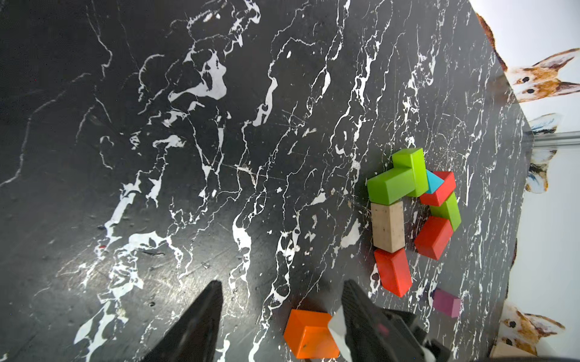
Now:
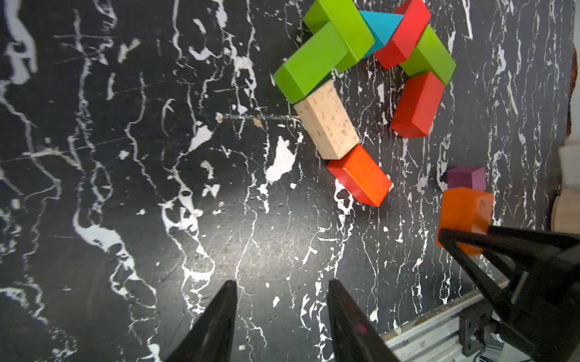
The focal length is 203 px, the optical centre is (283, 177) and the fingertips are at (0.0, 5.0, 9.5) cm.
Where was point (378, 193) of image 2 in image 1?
[403, 289]
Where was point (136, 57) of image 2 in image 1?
[311, 138]
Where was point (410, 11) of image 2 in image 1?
[447, 179]
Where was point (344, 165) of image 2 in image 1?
[392, 258]
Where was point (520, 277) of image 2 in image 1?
out of view
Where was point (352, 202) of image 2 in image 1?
[378, 285]
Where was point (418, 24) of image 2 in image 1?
[449, 189]
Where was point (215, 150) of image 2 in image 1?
[323, 210]
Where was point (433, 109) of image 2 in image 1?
[444, 244]
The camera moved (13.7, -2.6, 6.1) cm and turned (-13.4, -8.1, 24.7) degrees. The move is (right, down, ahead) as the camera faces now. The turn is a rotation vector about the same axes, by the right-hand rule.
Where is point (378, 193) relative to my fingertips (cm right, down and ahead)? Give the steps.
Same point in image 1: (403, 289)
Lens distortion: small
Corrected for the turn = (403, 289) rotated by (13.4, 8.1, -24.7) degrees = (463, 177)
Disparity in x = 463 - 378 = 85 px
Pixels from centre = 463 - 283 = 180 px
Depth = (focal length * move right - pixels from centre * move ahead) / disparity = (203 * 13.7 - 180 * 6.1) / 85 = (2781.1 - 1098) / 85 = 1683.1 / 85 = 19.8 cm
Right of the camera = (x - centre x) * depth / focal length = (378 - 283) * 19.8 / 203 = 9.3 cm
Down from the camera = (y - centre y) * depth / focal length = (193 - 177) * 19.8 / 203 = 1.6 cm
Offset = (right, down, depth) - fingertips = (9.3, 1.6, 19.8) - (0.0, 5.0, 9.5) = (9.3, -3.4, 10.3) cm
Between the fingers? no
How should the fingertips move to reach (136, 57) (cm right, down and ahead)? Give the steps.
Same point in image 1: (311, 138)
Lens distortion: small
Corrected for the turn = (311, 138) rotated by (13.4, 8.1, -24.7) degrees = (312, 69)
Disparity in x = 312 - 136 = 176 px
Pixels from centre = 312 - 283 = 29 px
Depth = (focal length * move right - pixels from centre * move ahead) / disparity = (203 * 13.7 - 29 * 6.1) / 176 = (2781.1 - 176.9) / 176 = 2604.2 / 176 = 14.8 cm
Right of the camera ≈ -10.7 cm
Down from the camera ≈ -8.2 cm
Offset = (right, down, depth) - fingertips = (-10.7, -8.2, 14.8) - (0.0, 5.0, 9.5) = (-10.7, -13.2, 5.3) cm
Between the fingers? no
